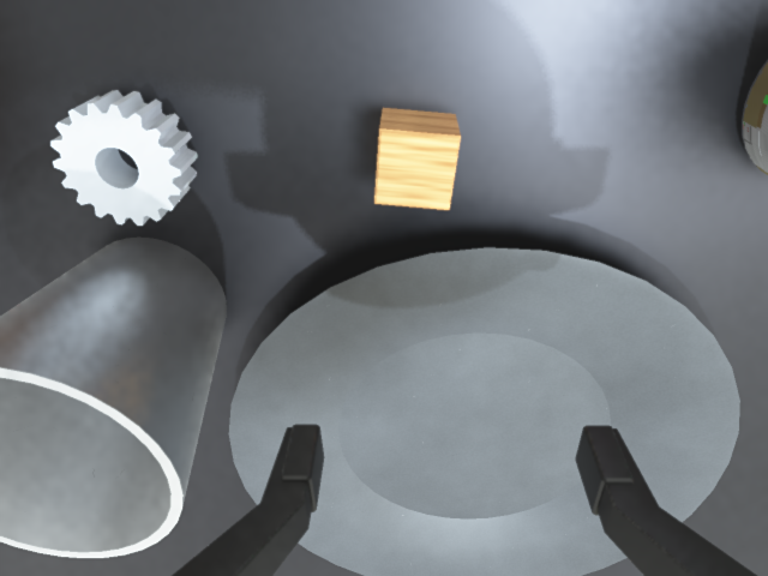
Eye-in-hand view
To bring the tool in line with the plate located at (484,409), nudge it right.
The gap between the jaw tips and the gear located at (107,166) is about 0.133 m.
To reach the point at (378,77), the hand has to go left.
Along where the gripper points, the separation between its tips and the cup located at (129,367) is 0.011 m.
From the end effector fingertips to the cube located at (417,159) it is 0.077 m.
